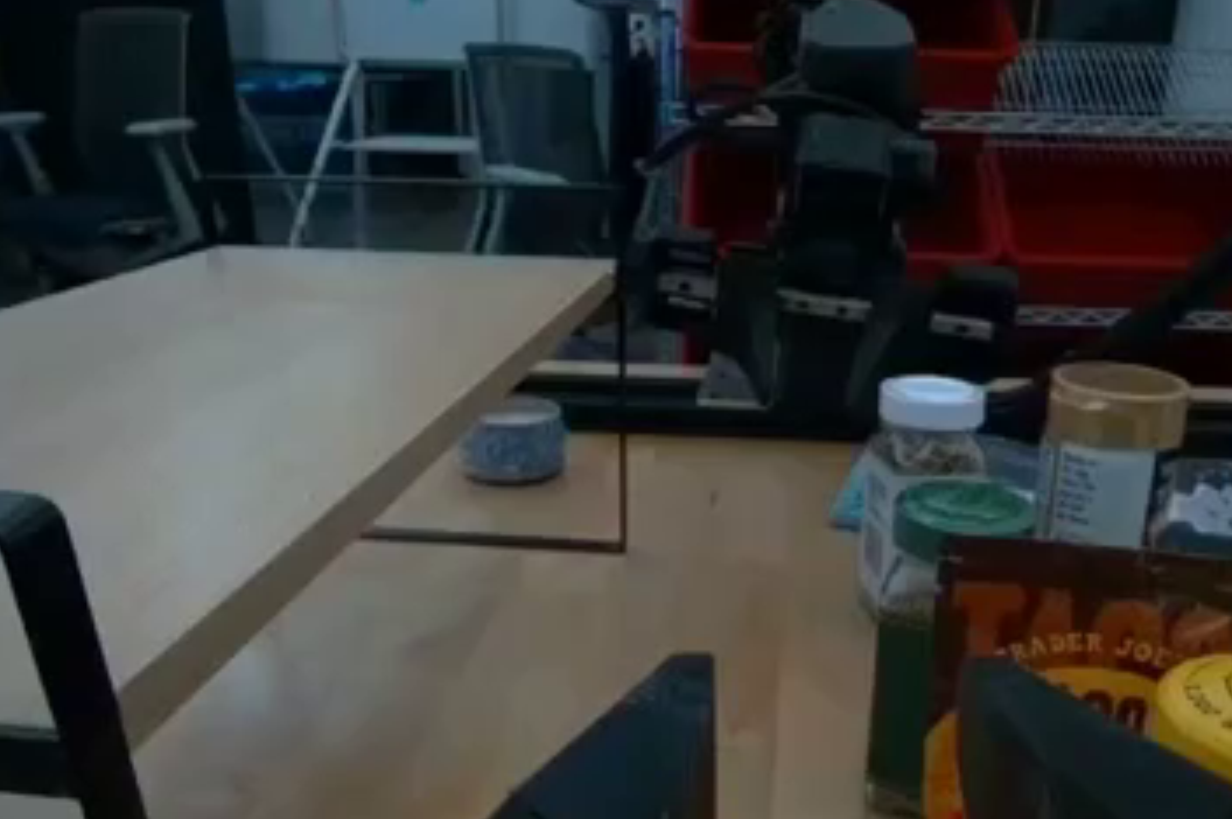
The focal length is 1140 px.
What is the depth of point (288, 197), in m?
4.209
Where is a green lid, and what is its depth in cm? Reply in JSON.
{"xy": [967, 505], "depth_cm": 35.8}
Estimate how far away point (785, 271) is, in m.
0.560
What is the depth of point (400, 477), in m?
0.273
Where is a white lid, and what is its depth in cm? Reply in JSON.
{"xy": [936, 404], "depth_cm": 46.9}
